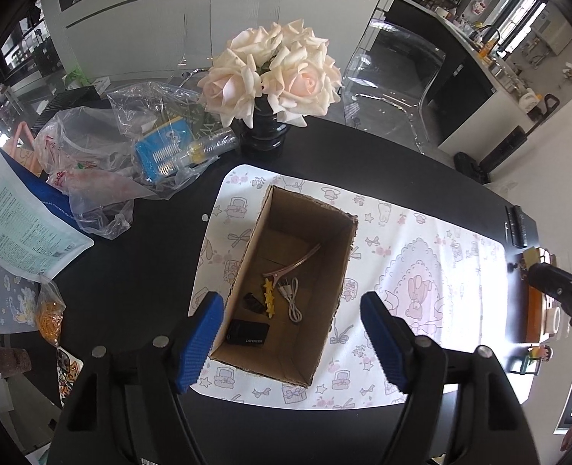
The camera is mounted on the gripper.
From the camera's viewpoint, the closer of pixel x=257, y=209 and pixel x=482, y=177 is pixel x=257, y=209.
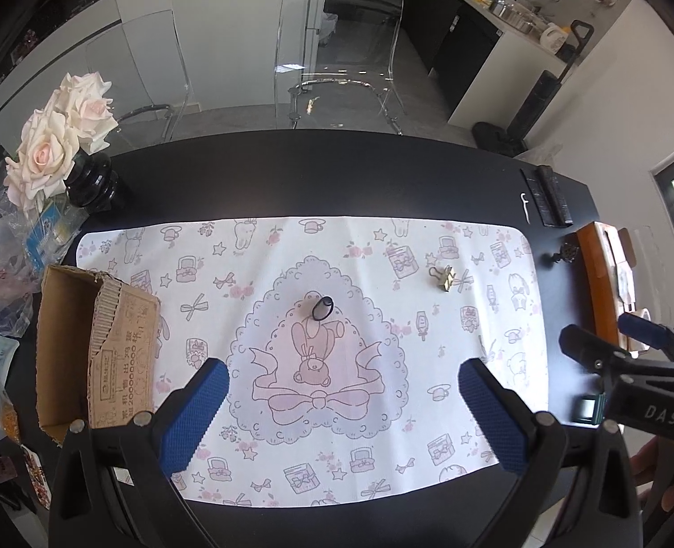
From the camera's viewpoint, the closer of pixel x=373, y=456 and pixel x=437, y=268 is pixel x=373, y=456.
